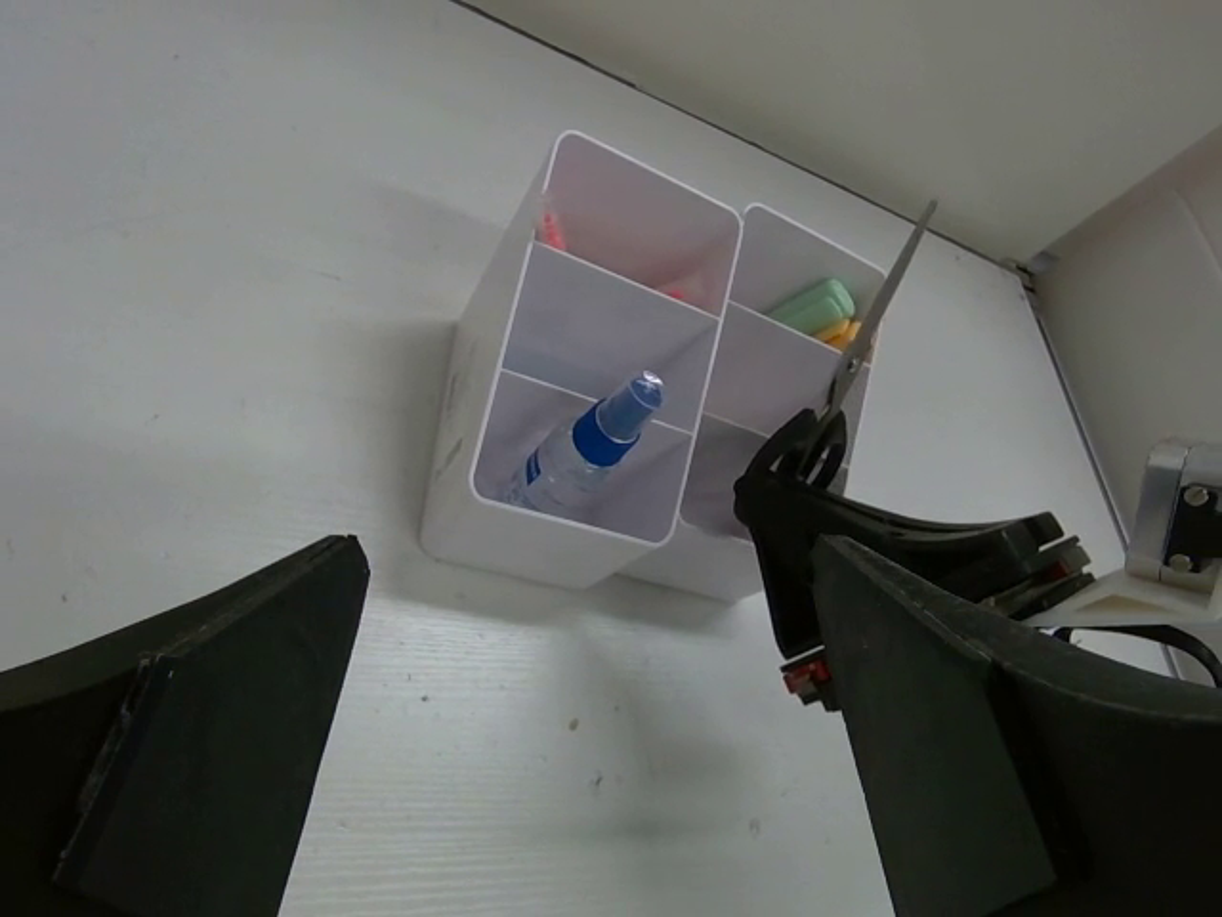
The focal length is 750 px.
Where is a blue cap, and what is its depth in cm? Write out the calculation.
Position in the image: (608, 428)
Edge pixels: (603, 400), (638, 435)
Size in the image = √((638 − 603)² + (435 − 400)²) = 49 px
True size ≈ 1.8 cm
Depth = focal length × true size / size in the image = 750 × 1.8 / 49 = 27.6 cm
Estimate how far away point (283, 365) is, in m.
0.345
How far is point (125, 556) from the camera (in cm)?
28.1
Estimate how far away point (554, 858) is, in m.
0.312
